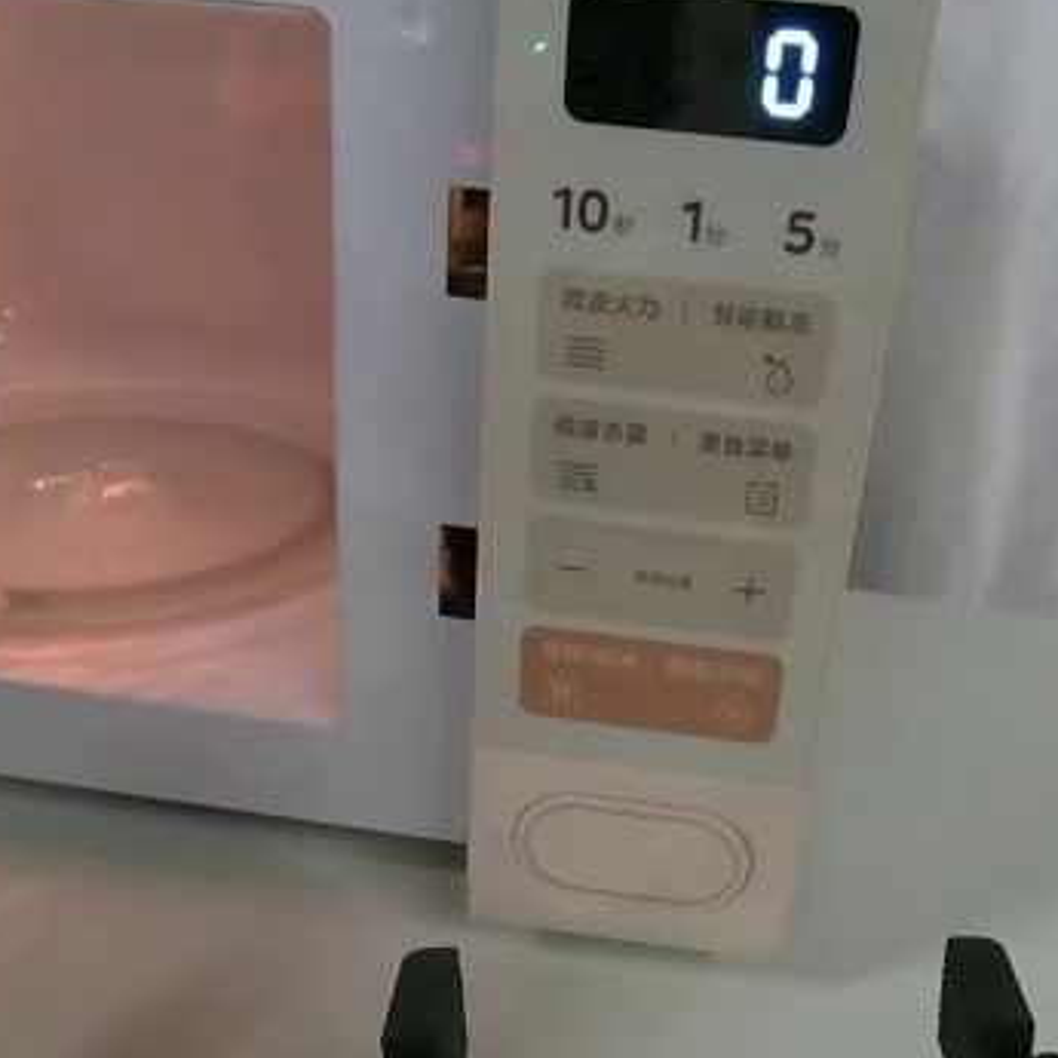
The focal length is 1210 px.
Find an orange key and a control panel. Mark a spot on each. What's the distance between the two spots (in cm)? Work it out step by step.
Orange key: at (633, 691), depth: about 27.4 cm
Control panel: at (694, 387), depth: about 24.4 cm
Offset in the image plane: about 6.5 cm
Depth offset = 27.4 - 24.4 = 3.0 cm
Total distance = sqrt(offset in the image plane^2 + depth offset^2) = sqrt(6.5^2 + 3.0^2) = 7.2 cm
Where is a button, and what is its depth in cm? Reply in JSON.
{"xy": [633, 851], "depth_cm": 29.2}
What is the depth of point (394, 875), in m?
0.339
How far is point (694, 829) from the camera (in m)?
0.288
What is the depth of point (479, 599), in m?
0.269
